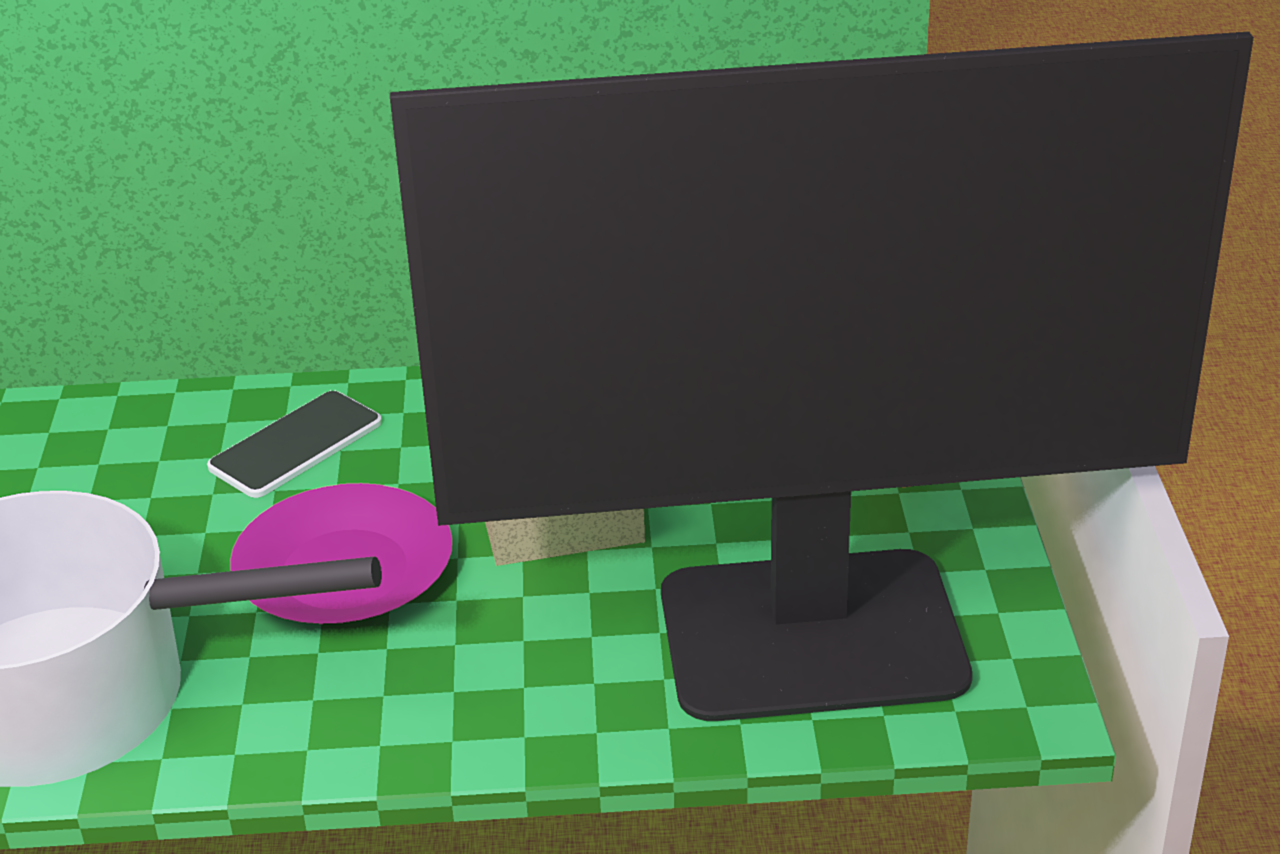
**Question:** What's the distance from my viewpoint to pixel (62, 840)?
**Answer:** 1.44m

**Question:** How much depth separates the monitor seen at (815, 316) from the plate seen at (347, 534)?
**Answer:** 0.29m

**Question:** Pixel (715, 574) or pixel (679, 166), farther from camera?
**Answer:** Pixel (715, 574)

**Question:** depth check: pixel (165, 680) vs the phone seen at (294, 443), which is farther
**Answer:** The phone seen at (294, 443)

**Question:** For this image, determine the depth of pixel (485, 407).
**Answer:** 1.40m

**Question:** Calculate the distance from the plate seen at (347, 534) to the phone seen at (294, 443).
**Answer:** 0.14m

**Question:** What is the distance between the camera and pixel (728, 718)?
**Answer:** 1.48m

